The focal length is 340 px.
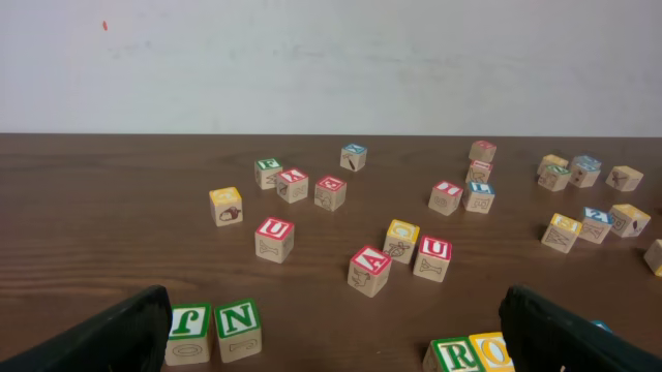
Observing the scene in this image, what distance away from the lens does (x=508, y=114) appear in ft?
2.229

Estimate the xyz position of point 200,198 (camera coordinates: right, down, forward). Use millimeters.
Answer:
(-166, 16, 419)

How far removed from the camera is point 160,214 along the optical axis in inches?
15.23

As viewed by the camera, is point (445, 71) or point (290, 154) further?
point (445, 71)

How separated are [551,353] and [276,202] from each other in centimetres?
37.5

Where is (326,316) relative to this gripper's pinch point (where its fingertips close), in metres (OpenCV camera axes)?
(-0.005, 0.079, 0.194)

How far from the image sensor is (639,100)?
0.721m

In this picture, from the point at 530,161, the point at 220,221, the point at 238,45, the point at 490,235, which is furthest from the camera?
the point at 530,161

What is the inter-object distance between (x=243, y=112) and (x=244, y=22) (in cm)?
14.3

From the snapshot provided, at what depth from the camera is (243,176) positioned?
475mm

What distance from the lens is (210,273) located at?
0.319 meters

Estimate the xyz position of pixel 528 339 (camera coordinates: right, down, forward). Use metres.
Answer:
(0.047, 0.037, 0.080)

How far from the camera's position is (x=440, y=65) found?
0.602 meters

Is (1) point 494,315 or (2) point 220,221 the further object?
(2) point 220,221

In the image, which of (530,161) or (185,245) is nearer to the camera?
(185,245)

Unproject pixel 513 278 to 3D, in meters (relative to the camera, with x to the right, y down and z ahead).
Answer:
(0.187, 0.096, 0.347)

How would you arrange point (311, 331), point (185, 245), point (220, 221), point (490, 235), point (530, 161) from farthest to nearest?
point (530, 161) > point (490, 235) > point (220, 221) > point (185, 245) > point (311, 331)

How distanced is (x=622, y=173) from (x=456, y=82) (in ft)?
0.995

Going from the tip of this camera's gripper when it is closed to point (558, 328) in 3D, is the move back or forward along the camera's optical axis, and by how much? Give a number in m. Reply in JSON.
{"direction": "back", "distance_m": 0.025}

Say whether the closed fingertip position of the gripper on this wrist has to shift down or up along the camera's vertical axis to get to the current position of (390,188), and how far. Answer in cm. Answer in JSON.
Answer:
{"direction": "up", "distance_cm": 3.1}

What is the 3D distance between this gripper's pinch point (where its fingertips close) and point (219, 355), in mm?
198

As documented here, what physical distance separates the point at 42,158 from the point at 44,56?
152 millimetres

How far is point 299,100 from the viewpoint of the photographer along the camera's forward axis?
0.589 metres

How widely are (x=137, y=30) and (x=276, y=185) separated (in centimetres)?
31.5

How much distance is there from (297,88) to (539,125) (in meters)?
0.516

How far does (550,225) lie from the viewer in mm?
390

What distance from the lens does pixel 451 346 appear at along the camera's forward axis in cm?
24.0
